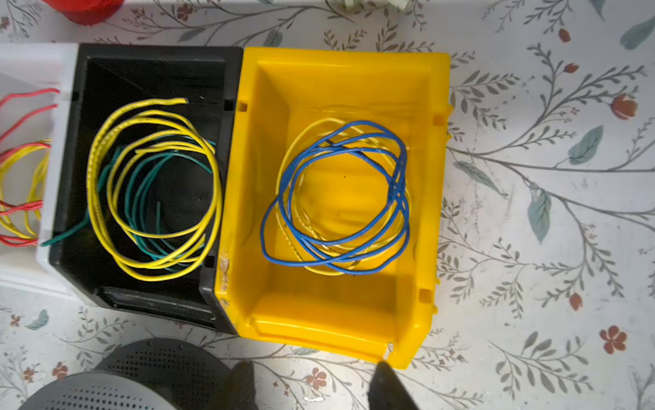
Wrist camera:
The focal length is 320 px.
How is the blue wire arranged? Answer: Coiled in loose loops
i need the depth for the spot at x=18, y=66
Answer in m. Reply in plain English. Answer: The distance from the camera to the spot at x=18, y=66 is 0.227 meters.
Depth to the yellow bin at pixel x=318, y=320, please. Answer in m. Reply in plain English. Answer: The z-distance from the camera to the yellow bin at pixel x=318, y=320 is 0.215 meters.
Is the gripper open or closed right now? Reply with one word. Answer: Open
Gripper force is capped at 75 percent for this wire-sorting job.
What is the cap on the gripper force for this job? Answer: The gripper force is capped at 75 percent.
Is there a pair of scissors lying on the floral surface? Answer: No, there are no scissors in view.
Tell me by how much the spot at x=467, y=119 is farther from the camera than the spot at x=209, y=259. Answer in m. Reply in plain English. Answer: The range offset of the spot at x=467, y=119 beyond the spot at x=209, y=259 is 0.057 meters.
